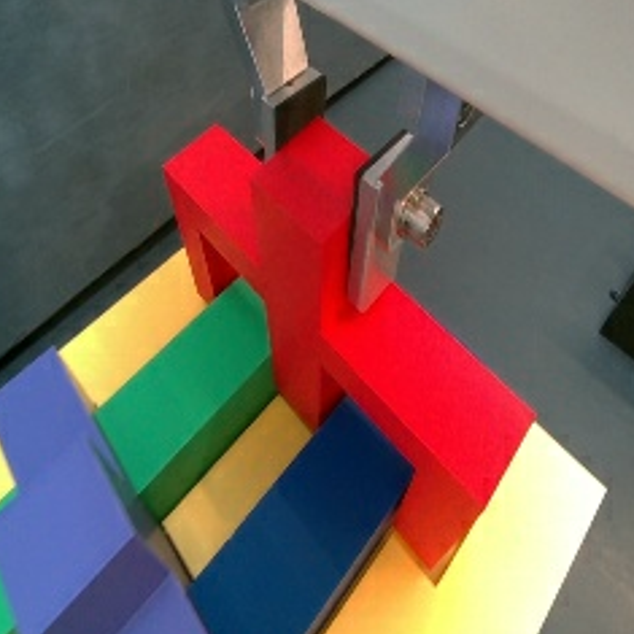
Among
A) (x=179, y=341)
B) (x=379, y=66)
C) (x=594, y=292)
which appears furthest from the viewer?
(x=379, y=66)

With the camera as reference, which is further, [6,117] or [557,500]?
[6,117]

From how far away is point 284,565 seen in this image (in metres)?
0.15

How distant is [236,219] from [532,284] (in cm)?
24.2

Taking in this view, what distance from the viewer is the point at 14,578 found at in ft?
0.34

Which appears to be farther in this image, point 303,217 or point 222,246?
point 222,246

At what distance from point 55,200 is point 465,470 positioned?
29.7cm

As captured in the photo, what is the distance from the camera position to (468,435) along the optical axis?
0.12 metres

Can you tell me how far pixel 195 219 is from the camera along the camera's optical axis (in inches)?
7.05

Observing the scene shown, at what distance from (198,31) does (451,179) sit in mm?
229

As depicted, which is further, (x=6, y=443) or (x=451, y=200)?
(x=451, y=200)

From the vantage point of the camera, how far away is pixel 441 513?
0.14 metres

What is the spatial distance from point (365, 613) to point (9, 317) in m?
0.27

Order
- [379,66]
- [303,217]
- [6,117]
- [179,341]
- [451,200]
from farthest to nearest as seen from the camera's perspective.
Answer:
[379,66], [451,200], [6,117], [179,341], [303,217]

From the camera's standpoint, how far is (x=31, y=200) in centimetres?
28.2

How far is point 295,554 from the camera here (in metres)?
0.15

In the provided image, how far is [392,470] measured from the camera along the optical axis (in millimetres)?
164

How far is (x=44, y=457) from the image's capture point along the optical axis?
0.492 feet

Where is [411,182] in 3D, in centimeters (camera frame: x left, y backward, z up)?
(-2.4, -10.8, 2.6)

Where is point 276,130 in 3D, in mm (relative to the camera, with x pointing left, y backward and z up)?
(12, -128, 42)

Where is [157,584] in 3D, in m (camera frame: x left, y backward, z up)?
(0.051, -0.131, -0.064)

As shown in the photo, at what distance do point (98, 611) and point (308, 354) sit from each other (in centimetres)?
8.8

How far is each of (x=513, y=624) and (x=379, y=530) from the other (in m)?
0.06
